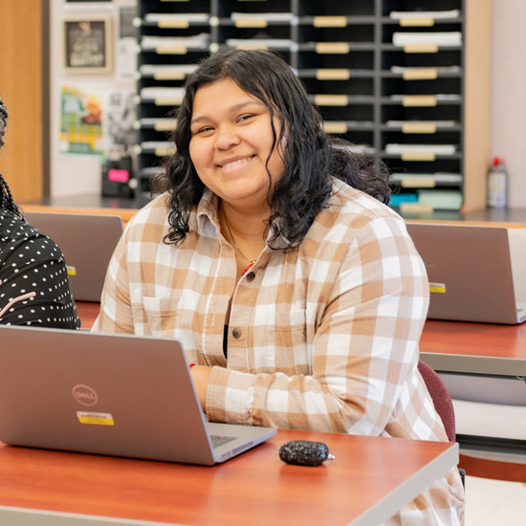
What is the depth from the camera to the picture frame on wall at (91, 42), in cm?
522.3
